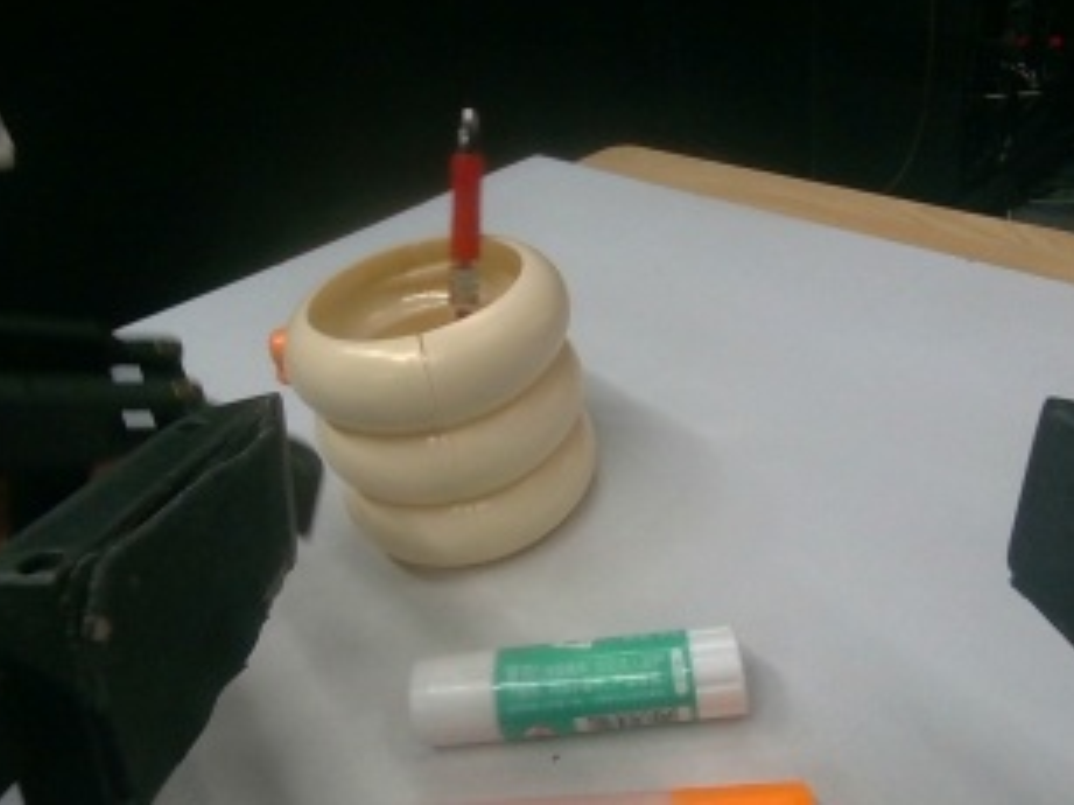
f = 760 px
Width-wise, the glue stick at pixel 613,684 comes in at 2.5 centimeters.
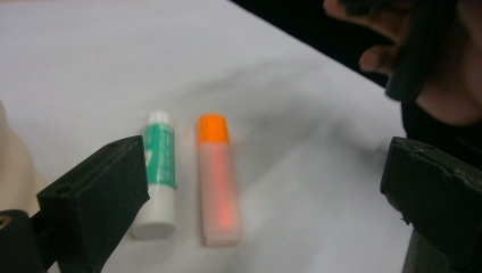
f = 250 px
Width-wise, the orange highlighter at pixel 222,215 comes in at 2.6 centimeters.
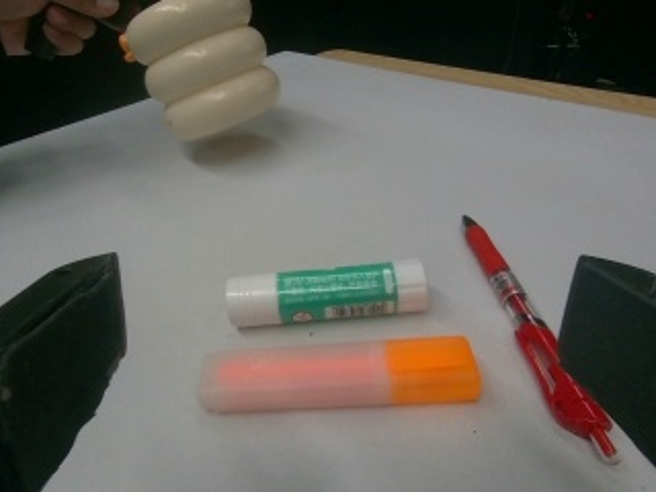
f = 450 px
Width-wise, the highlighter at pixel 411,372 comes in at 2.5 centimeters.
